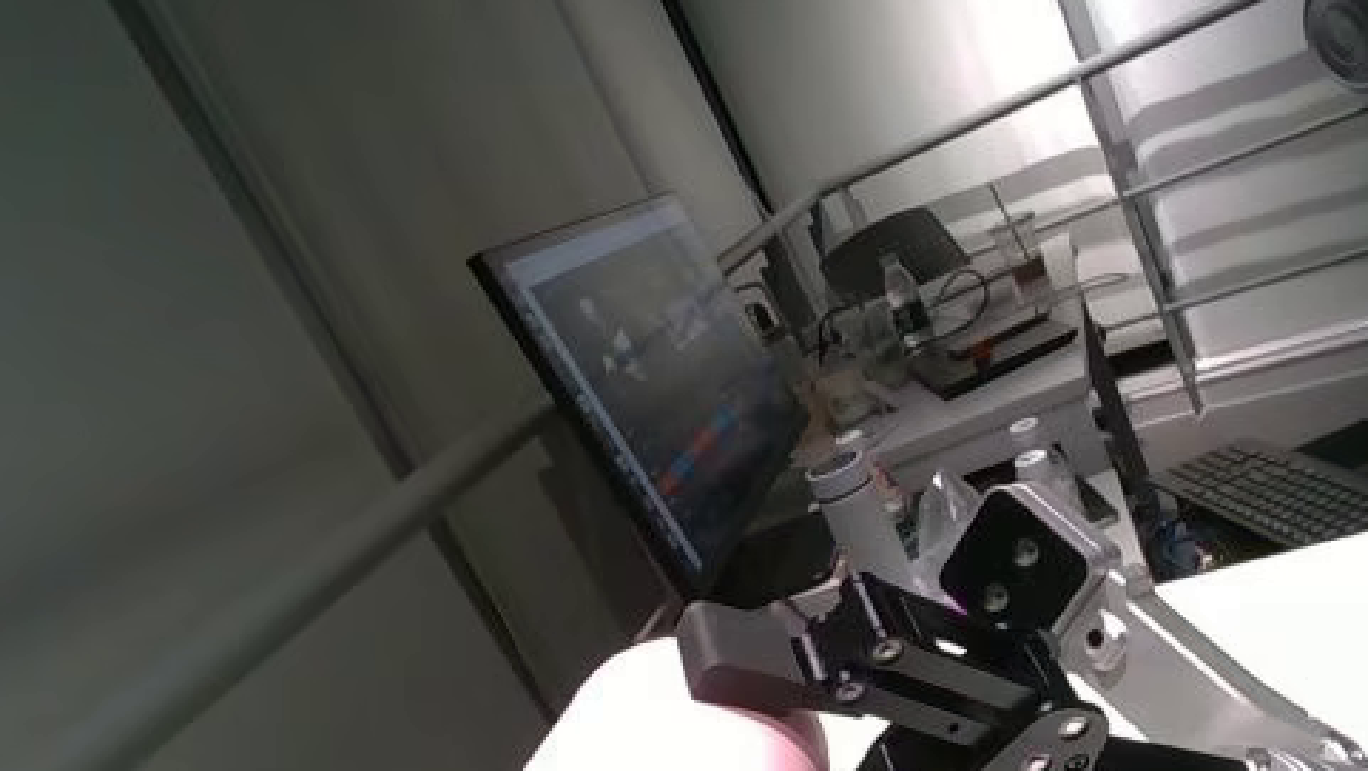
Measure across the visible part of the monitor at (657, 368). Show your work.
Physical span: about 35.8 cm
Endpoints: (570, 226), (749, 516)
Span in pixels = sqrt((749 - 570)^2 + (516 - 226)^2) = 341 px
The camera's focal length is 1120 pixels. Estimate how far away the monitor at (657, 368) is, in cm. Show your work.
Distance = focal length * physical span / span in pixels = 1120 * 35.8 / 341 = 117.6 cm
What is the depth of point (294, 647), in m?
1.10
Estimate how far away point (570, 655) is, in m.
1.56
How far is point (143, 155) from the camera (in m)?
1.16
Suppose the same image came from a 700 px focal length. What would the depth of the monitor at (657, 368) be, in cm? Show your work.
Distance = focal length * physical span / span in pixels = 700 * 35.8 / 341 = 73.5 cm
